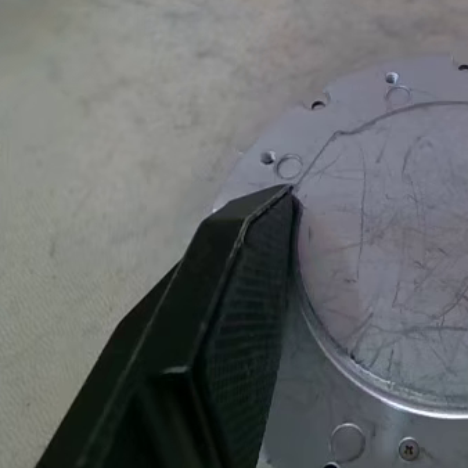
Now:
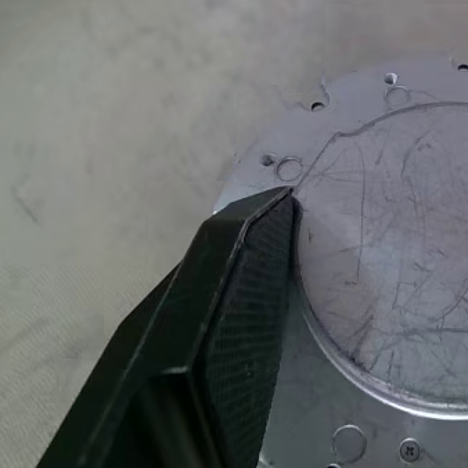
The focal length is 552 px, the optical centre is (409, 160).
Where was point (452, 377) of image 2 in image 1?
moved
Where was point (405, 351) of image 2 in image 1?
moved
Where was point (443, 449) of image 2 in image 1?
moved
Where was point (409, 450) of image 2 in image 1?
moved
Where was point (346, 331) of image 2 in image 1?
moved
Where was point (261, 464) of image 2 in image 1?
on the gripper
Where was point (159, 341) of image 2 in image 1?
on the gripper
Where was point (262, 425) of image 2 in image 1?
on the gripper
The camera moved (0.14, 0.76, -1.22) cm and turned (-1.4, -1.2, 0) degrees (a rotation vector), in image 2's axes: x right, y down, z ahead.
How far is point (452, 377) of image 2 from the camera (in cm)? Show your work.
Match in image 1: it moved, so can't triangulate
Depth by eye ≈ 8.5 cm
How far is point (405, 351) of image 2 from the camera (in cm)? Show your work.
Match in image 1: it moved, so can't triangulate
Depth by eye ≈ 8.7 cm
